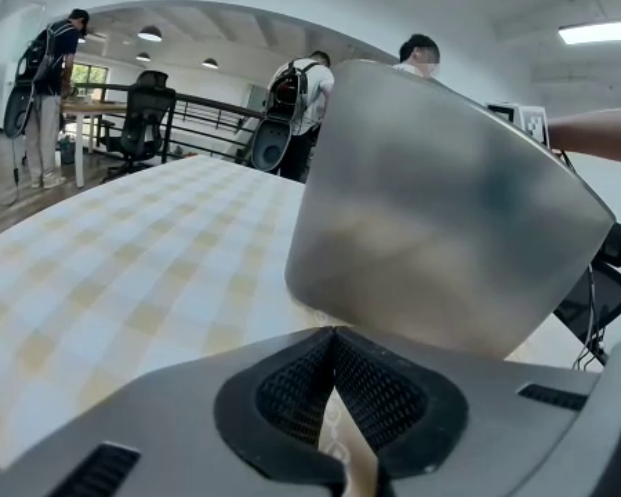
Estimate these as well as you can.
Looking from the camera, how much further away is the spot at pixel 384,47 than the spot at pixel 514,307, in inches? Format: JSON -> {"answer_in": 65.7}
Can you tell how far the container at 442,221 is from the camera, in inches? Format: JSON -> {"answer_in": 5.4}
At what distance from the camera does the spot at pixel 461,245 appear, in inches? Format: JSON -> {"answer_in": 5.6}
